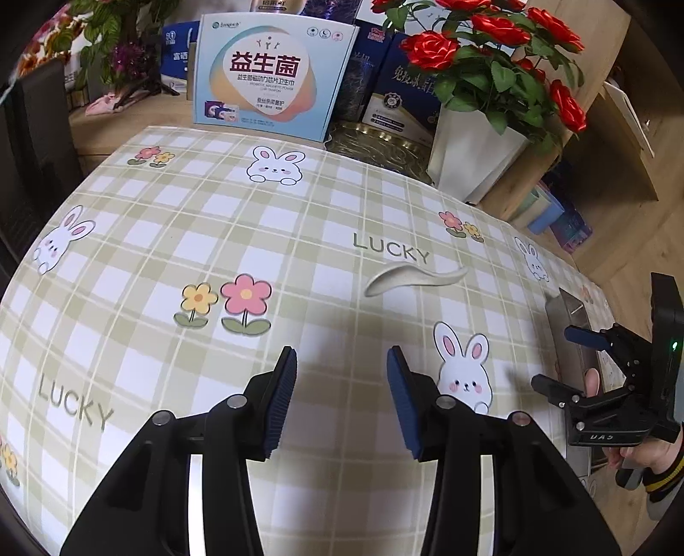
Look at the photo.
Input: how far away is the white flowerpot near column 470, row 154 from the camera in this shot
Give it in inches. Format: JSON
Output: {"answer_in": 13.9}
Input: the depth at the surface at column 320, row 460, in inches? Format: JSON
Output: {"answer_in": 5.8}
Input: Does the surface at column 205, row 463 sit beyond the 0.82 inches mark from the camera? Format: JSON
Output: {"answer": true}
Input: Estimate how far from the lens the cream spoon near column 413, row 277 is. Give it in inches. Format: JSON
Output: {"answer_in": 10.4}
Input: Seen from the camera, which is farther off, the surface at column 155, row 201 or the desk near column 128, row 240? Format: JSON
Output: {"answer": "surface at column 155, row 201"}
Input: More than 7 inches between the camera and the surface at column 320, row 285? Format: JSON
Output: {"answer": true}
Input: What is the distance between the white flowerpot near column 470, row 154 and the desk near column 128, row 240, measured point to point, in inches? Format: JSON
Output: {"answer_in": 18.8}
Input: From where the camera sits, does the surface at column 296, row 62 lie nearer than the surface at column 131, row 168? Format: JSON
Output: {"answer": false}
